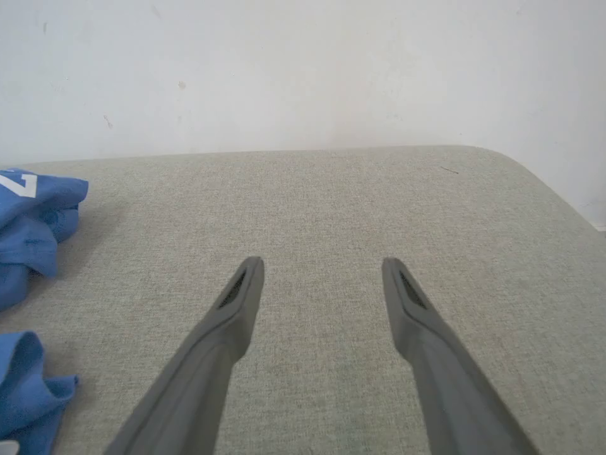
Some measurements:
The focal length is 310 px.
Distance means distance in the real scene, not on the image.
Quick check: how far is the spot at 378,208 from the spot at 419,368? 21.0cm
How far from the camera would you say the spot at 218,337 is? 7.8cm
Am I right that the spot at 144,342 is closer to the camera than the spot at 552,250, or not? yes
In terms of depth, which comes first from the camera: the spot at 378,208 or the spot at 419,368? the spot at 419,368
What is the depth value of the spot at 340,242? 23.7cm
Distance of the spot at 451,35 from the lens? 40.2cm
